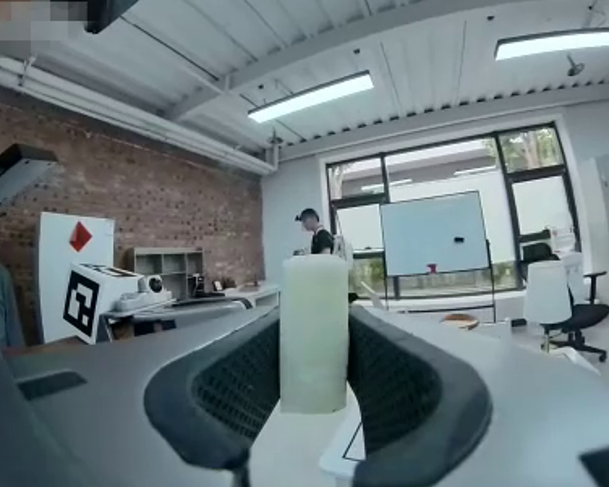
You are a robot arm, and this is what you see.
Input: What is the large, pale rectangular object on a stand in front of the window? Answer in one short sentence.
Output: It is a whiteboard.
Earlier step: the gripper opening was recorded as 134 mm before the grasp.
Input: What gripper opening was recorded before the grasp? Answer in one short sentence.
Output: The recorded gripper opening was 134 mm.
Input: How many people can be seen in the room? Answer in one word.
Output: One
Input: Can you tell how far the whiteboard at 438,233 is from the camera? Use a full sentence.
Output: Measured from the camera, the whiteboard at 438,233 is 2.69 metres away.
Input: I'm wondering how far the whiteboard at 438,233 is from pixel 509,151. Use a full sentence.
Output: The Euclidean distance from pixel 509,151 to the whiteboard at 438,233 measures 1.71 metres.
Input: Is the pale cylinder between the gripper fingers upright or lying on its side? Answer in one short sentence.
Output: The pale cylinder is upright.
Input: What distance separates pixel 451,88 from the camera? Tell me briefly.
Output: The camera is separated from pixel 451,88 by 2.12 metres.
